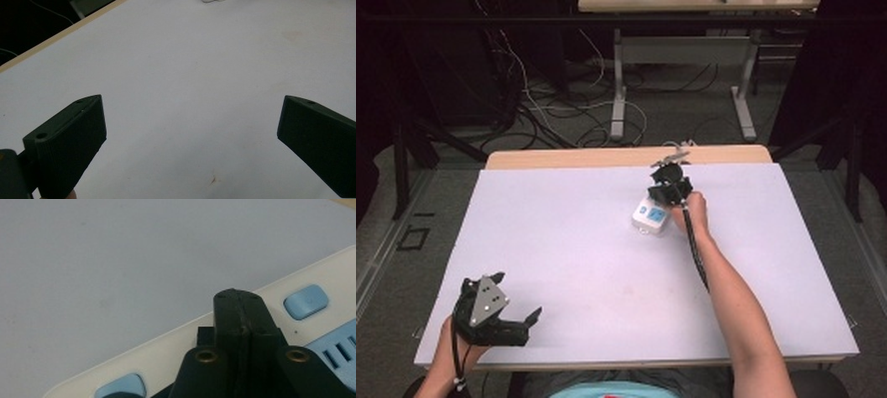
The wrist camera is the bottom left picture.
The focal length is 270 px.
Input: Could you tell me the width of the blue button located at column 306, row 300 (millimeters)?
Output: The blue button located at column 306, row 300: about 11 millimeters.
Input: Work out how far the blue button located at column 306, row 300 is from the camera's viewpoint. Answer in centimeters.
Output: Roughly 11.6 centimeters from the viewpoint.
